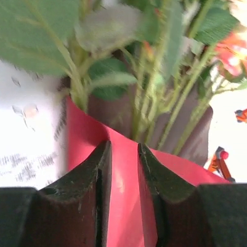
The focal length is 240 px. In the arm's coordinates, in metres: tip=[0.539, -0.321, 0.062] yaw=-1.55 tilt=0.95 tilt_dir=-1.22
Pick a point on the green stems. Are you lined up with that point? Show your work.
Green stems: at (161, 60)
Where the gripper would land if lowered vertically: (113, 141)
Gap right in the picture: about 0.037 m
Gap up in the picture: about 0.044 m
Picture right, in the arm's axes = (cos(yaw), sin(yaw)) = (cos(-1.55), sin(-1.55)) = (0.021, -1.000)
Picture up, in the arm's axes = (-sin(yaw), cos(yaw)) = (1.000, 0.021)
Move = gap right * picture right + gap up * picture up = 0.037 * (0.021, -1.000) + 0.044 * (1.000, 0.021) = (0.045, -0.036) m
Target = tip + move = (0.539, -0.321) + (0.045, -0.036) = (0.584, -0.357) m
Distance to move = sqrt(0.045^2 + (-0.036)^2) = 0.058 m
Lined up (within 0.02 m)? 0.058 >= 0.02, so no
